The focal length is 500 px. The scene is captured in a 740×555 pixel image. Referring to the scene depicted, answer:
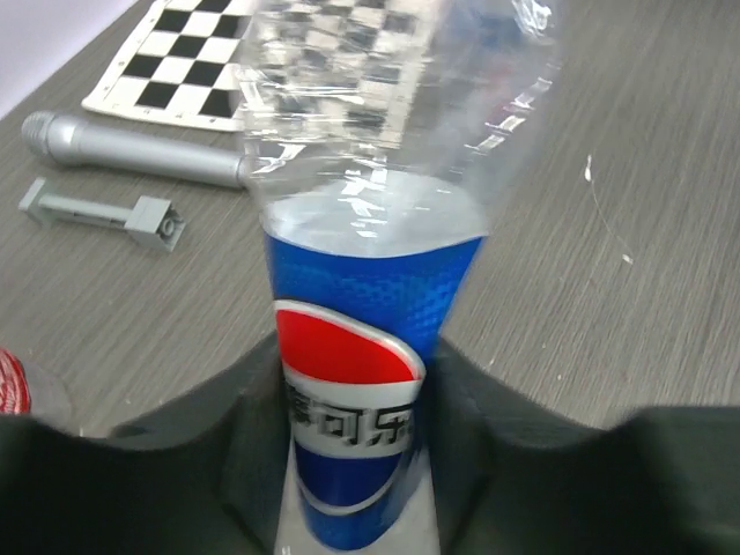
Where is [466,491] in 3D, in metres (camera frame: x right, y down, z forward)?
(0.014, 0.032, 0.074)

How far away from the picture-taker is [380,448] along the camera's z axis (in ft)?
0.348

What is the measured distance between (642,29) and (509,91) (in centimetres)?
51.9

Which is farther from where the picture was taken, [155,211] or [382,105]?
[155,211]

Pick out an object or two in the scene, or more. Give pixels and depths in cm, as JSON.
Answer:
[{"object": "red-white-blue Pepsi-style label", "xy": [361, 347], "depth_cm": 9.6}]

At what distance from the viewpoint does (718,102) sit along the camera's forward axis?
44.3 cm

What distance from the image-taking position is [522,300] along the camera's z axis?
36.9 cm

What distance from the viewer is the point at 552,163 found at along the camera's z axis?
0.427 meters

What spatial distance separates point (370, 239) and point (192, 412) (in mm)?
43

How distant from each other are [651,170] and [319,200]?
0.409m

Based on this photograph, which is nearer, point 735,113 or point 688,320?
point 688,320

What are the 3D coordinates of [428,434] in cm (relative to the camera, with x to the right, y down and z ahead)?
(1.3, 3.5, 11.3)

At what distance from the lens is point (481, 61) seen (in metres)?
0.090

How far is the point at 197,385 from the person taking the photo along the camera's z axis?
360 mm

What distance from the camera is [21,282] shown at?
0.416 metres

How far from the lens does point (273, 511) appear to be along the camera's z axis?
0.101m

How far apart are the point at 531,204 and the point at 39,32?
550 mm
